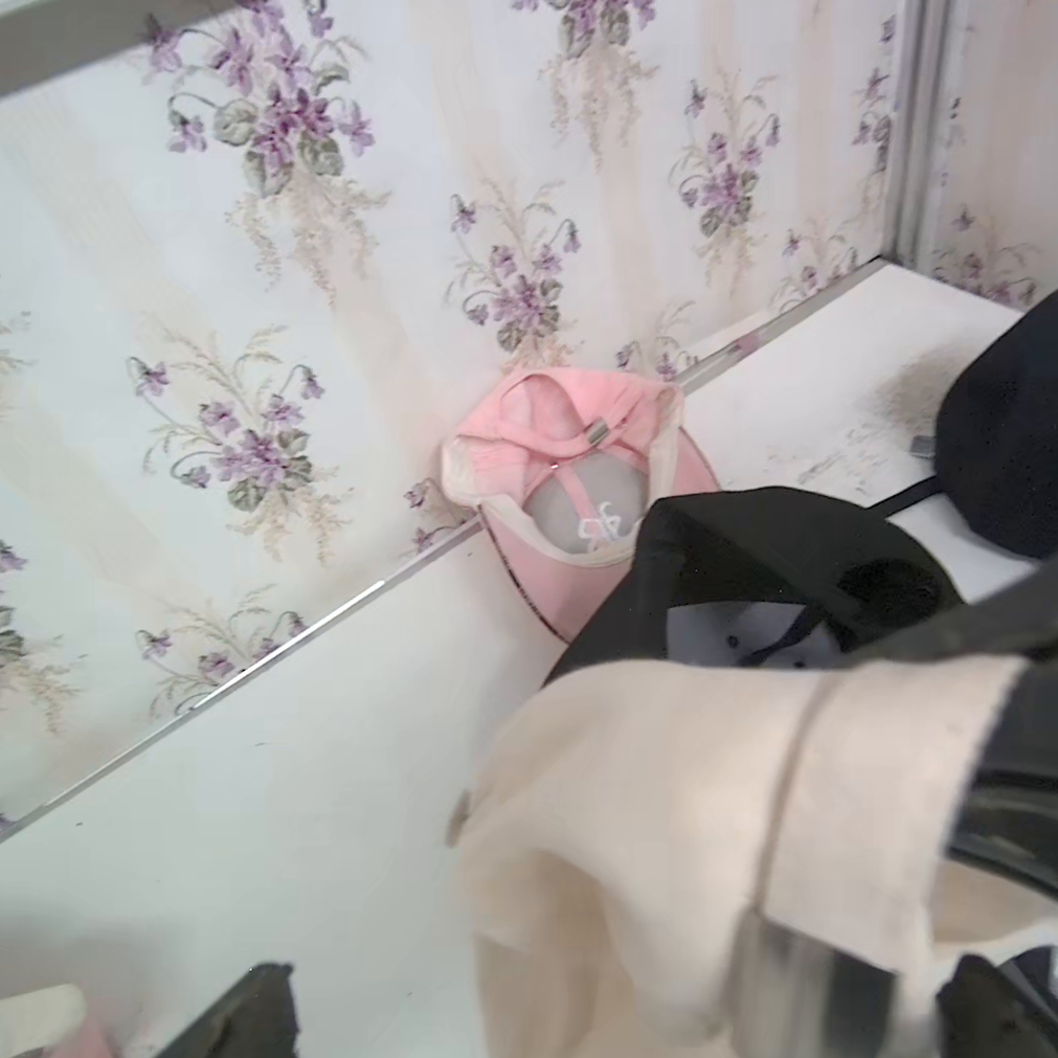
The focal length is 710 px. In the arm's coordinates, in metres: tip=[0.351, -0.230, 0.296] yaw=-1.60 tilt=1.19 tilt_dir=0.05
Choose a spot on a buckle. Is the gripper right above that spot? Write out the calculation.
Buckle: at (811, 1007)
Spot straight below the gripper: (623, 996)
Offset right in the picture ≈ 0.024 m
Offset up in the picture ≈ -0.004 m
Picture right, in the arm's axes = (cos(yaw), sin(yaw)) = (cos(-1.60), sin(-1.60)) = (-0.029, -1.000)
Picture up, in the arm's axes = (-sin(yaw), cos(yaw)) = (1.000, -0.029)
Move = offset right · picture right + offset up · picture up = 0.024 · (-0.029, -1.000) + (-0.004) · (1.000, -0.029) = (-0.005, -0.024) m
New position = tip + move = (0.351, -0.230) + (-0.005, -0.024) = (0.346, -0.254) m
Distance to move = √((-0.005)² + (-0.024)²) = 0.025 m
Lined up (within 0.02 m)? 0.025 ≥ 0.02, so no
